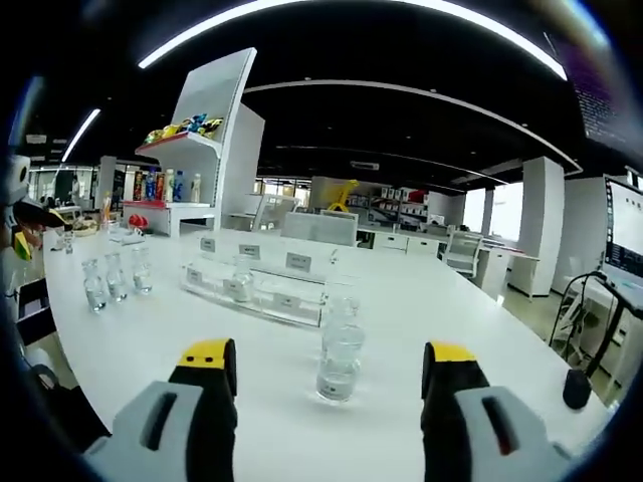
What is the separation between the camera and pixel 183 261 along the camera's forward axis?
1.825 feet

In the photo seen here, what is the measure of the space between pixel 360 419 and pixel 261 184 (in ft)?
18.95

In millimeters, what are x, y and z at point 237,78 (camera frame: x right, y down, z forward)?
(-620, -1093, 1005)

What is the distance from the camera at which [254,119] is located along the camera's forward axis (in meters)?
3.19

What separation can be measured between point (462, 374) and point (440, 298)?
0.55 metres

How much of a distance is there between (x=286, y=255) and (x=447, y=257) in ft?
8.06

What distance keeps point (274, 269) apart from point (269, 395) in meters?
0.24

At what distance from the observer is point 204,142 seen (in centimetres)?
92.5

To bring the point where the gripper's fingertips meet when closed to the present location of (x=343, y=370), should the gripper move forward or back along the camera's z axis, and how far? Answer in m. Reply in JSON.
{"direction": "forward", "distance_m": 0.053}

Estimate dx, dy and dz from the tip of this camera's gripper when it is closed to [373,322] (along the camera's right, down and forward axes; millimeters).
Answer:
(72, 101, 258)

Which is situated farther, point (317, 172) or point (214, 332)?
point (317, 172)

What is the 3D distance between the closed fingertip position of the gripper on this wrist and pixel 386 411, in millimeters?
151

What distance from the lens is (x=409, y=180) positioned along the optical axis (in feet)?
16.85

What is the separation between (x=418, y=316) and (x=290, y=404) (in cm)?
33.7

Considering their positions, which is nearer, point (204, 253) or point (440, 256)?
point (204, 253)

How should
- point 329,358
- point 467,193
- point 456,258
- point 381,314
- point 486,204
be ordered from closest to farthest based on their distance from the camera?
point 329,358
point 381,314
point 456,258
point 486,204
point 467,193

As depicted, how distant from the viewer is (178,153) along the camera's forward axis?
1.02 m

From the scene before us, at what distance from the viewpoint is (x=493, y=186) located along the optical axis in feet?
14.24

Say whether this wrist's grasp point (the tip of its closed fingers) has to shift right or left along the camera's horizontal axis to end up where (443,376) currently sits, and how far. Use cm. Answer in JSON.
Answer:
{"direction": "right", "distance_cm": 3.2}

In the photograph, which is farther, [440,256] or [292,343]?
[440,256]

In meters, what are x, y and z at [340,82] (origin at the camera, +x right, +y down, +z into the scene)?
(0.132, -2.149, 2.275)

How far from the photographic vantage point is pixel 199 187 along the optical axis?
42.57 inches

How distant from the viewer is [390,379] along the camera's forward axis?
230 mm

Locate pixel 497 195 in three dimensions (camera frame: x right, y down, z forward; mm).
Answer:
(4285, -1197, 4093)

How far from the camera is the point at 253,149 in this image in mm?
3403

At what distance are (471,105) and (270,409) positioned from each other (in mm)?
3396

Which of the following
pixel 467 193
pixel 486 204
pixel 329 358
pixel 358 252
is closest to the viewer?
pixel 329 358
